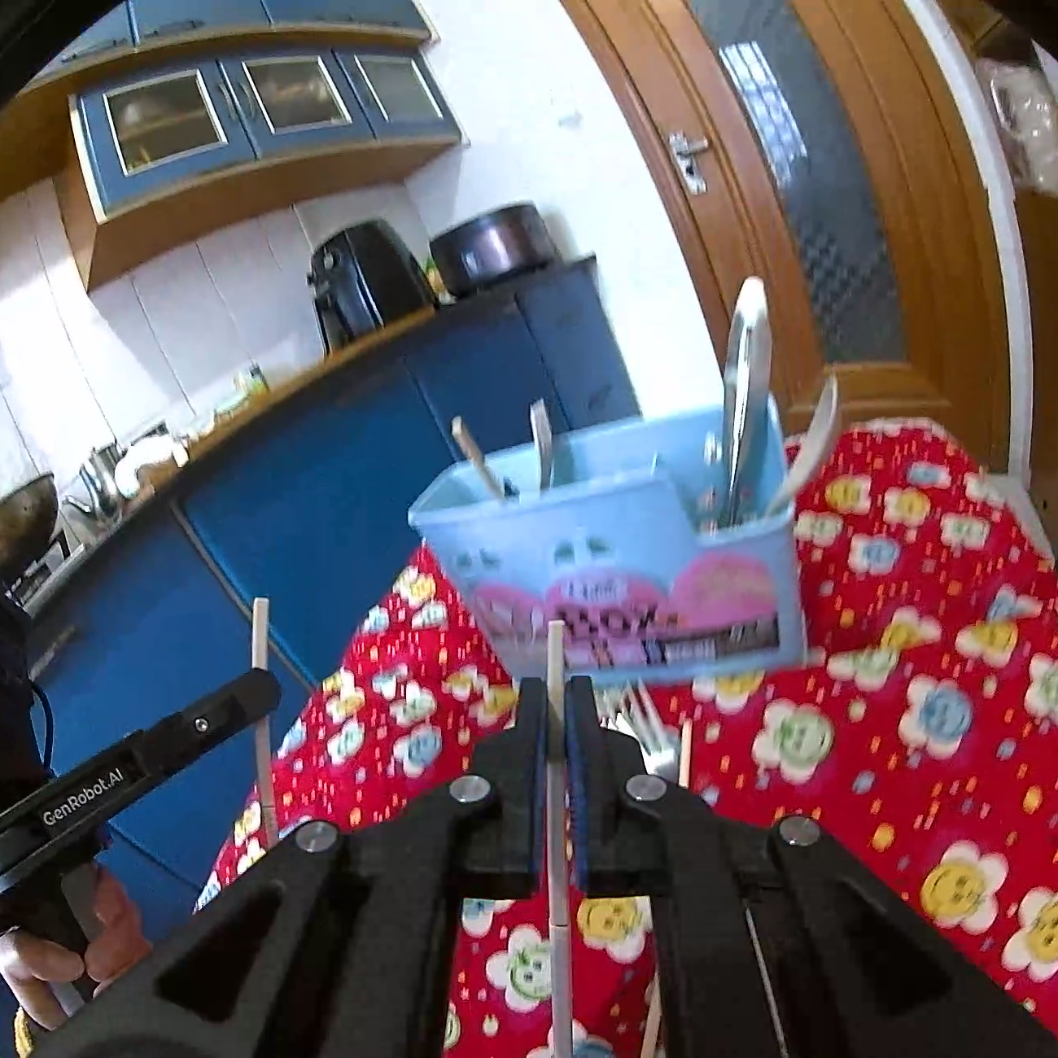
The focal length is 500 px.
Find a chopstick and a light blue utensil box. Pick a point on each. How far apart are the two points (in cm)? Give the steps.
Chopstick: at (687, 729), depth ≈ 24.2 cm
Light blue utensil box: at (660, 596), depth ≈ 23.2 cm
Offset in the image plane ≈ 7.2 cm
Depth offset = 24.2 - 23.2 = 1.0 cm
Straight-line distance = √(offset in the image plane² + depth offset²) = √(7.2² + 1.0²) = 7.3 cm
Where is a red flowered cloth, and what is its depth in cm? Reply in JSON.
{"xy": [954, 732], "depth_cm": 16.5}
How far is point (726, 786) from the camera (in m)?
0.209
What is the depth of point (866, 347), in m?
1.044
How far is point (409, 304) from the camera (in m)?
0.973
